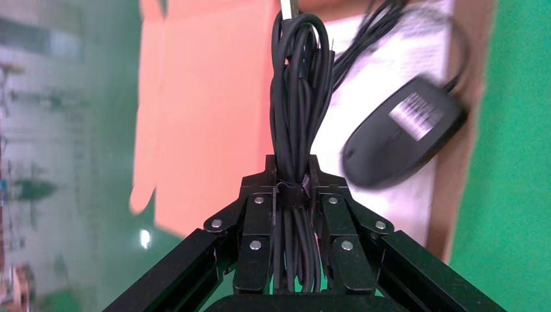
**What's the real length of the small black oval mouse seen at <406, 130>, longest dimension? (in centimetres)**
Probably 10.1 centimeters.

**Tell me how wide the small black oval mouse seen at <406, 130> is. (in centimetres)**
Probably around 5.7 centimeters.

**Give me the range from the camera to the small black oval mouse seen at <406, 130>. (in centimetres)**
I'd say 22.2 centimeters.

